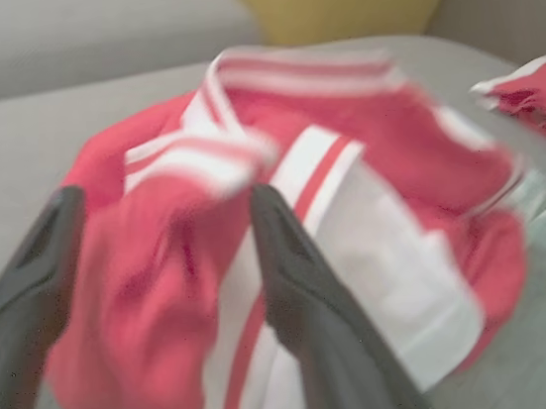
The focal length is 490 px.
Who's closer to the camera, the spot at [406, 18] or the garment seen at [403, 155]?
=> The garment seen at [403, 155]
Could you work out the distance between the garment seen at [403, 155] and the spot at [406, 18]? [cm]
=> 64.1 cm
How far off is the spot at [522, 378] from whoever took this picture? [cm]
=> 22.6 cm
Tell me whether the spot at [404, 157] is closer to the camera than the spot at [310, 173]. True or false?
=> False
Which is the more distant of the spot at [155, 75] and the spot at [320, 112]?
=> The spot at [155, 75]
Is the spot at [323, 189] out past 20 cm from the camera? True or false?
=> False
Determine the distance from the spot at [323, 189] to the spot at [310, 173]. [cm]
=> 0.6 cm
